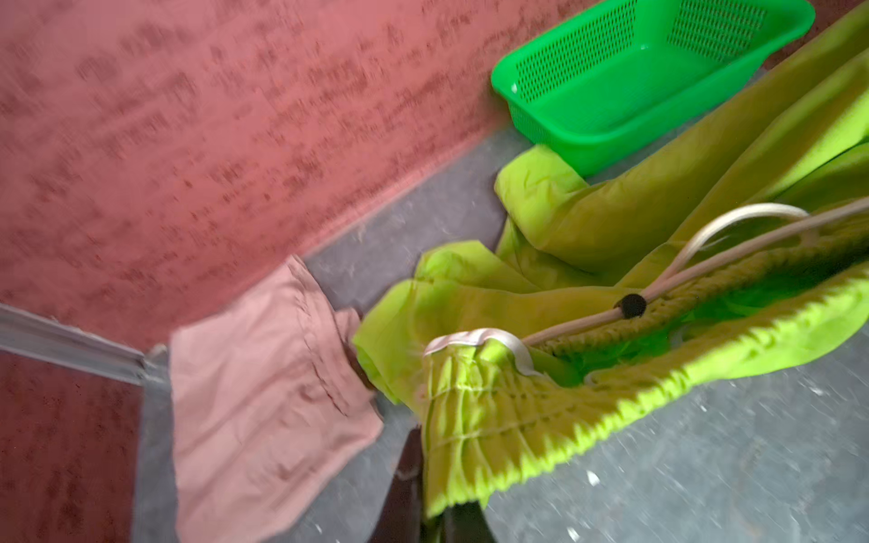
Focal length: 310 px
1. How far is the pink shorts at pixel (276, 415) in front of your fingers, counting only the gripper's forward direction?
7.7 inches
2. What's the sideways correction so the jaws line up with the pink shorts at pixel (276, 415)?
left by 7.2 inches
